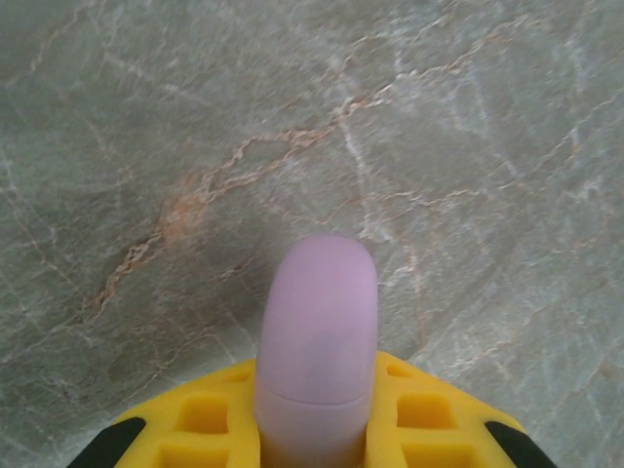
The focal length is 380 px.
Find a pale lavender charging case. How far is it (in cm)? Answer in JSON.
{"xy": [315, 363], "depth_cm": 5.7}
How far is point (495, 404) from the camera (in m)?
0.168
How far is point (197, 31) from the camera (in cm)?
10.9
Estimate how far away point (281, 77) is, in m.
0.121
